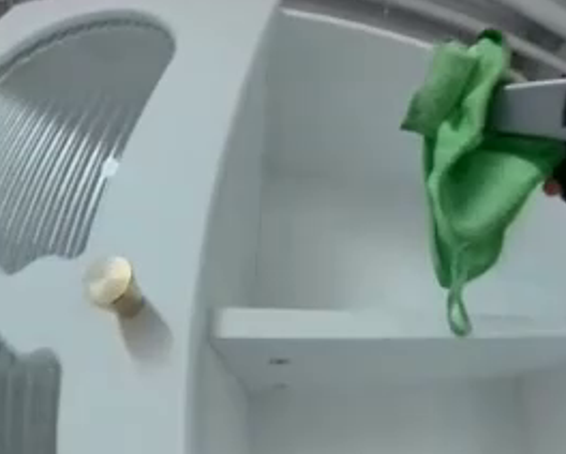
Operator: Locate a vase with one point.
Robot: I can't see the vase here.
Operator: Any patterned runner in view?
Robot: no
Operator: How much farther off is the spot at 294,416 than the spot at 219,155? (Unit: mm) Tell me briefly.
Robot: Approximately 151 millimeters.
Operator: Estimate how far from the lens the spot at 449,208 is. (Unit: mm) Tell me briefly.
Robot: It's about 179 millimeters away.
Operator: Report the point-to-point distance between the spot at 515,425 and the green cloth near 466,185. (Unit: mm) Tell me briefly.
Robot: Just about 399 millimeters.
